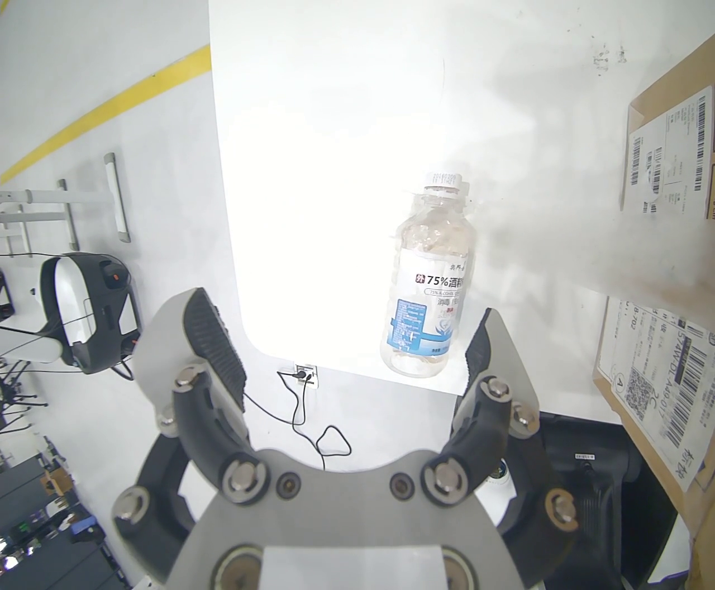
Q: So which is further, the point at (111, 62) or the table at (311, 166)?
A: Probably the point at (111, 62).
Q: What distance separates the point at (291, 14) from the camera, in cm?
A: About 26.1 cm from the camera.
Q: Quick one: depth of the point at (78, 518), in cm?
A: I'd estimate 328.4 cm.
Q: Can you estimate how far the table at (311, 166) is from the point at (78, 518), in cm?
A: Roughly 584.8 cm in a straight line.
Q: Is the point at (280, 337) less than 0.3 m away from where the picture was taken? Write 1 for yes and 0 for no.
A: 0
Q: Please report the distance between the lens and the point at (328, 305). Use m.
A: 0.335 m from the camera.
